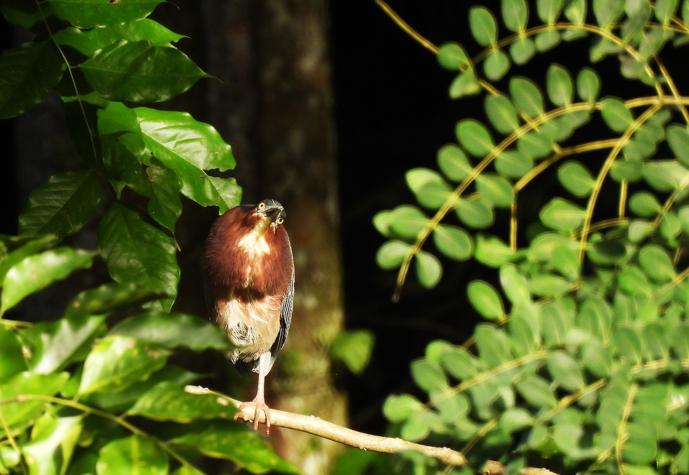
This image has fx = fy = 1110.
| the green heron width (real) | 10.0 cm |
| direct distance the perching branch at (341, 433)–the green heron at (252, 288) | 27.8 cm |
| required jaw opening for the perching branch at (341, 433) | 1.4 cm |
